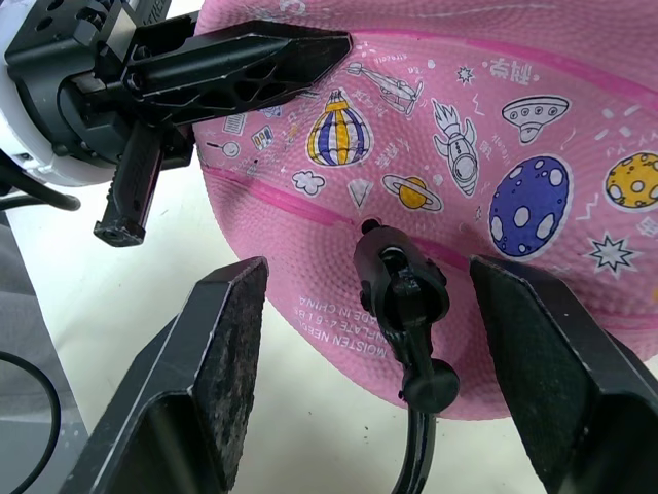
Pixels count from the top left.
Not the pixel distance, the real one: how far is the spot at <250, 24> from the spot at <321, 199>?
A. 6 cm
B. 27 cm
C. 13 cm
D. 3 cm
A
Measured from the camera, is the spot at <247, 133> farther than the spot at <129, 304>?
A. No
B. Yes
A
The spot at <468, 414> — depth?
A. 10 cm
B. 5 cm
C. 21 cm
A
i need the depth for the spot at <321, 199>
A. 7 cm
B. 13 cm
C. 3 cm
B
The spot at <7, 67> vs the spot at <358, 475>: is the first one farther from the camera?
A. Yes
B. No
B
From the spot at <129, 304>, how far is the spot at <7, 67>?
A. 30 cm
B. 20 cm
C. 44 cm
B
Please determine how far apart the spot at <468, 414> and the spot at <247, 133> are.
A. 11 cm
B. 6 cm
A
